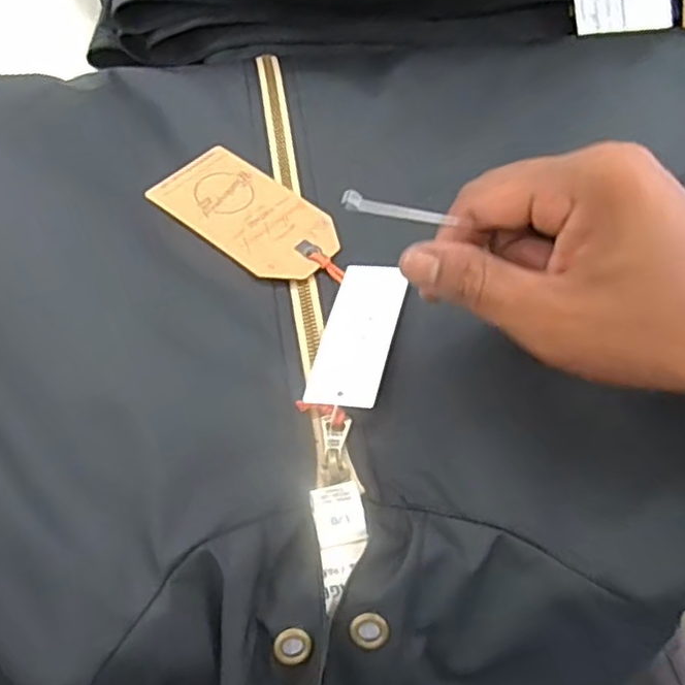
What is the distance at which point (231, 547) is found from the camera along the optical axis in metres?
0.249

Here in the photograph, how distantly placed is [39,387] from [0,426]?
0.074ft

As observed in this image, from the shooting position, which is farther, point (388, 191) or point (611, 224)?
point (388, 191)

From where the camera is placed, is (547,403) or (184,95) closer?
(547,403)

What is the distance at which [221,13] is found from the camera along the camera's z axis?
442 mm

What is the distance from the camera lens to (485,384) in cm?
29.3

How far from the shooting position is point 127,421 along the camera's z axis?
0.876 feet

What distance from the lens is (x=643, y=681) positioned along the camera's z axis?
0.479 m

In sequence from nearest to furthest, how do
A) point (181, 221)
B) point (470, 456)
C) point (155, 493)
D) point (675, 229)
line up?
point (675, 229)
point (155, 493)
point (470, 456)
point (181, 221)

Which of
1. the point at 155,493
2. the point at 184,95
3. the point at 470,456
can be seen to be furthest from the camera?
the point at 184,95

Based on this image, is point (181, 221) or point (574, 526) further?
point (181, 221)

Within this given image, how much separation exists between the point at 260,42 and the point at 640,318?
1.087ft

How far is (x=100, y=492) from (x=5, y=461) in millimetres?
37

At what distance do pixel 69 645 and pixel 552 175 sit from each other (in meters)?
0.230

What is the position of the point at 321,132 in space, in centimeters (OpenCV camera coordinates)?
(-1.3, -12.1, 39.0)

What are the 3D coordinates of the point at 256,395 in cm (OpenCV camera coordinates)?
(-3.8, 2.3, 29.3)

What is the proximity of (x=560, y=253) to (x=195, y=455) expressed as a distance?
0.156 m

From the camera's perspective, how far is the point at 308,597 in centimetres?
25.4

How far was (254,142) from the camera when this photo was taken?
38.6 cm

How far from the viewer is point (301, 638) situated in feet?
0.831

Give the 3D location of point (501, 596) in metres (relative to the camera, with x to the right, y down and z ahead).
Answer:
(0.060, 0.098, 0.267)

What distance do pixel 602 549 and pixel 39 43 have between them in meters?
0.539

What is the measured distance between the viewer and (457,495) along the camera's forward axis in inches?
10.85
